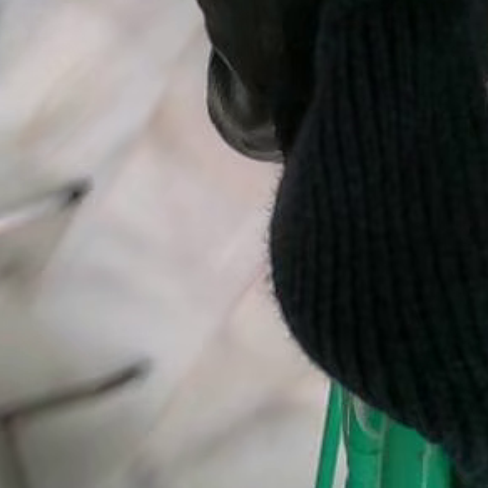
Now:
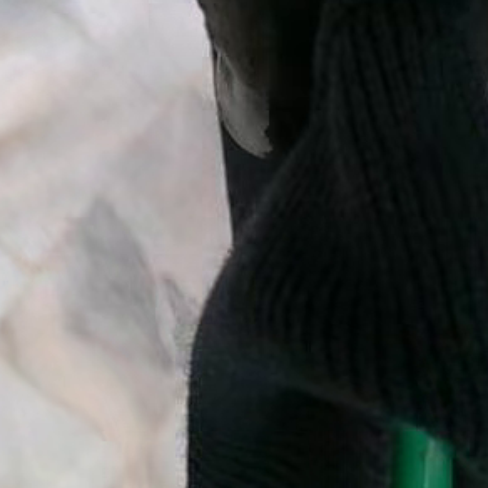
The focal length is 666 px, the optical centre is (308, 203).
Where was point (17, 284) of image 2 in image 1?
[160, 79]
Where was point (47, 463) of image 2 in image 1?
[211, 235]
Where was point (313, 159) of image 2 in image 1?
on the gripper
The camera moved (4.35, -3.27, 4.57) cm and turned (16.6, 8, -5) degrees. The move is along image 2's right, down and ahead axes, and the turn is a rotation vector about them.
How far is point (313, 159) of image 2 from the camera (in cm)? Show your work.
In image 1: it moves with the camera, so can't triangulate
Depth by eye ≈ 5.9 cm
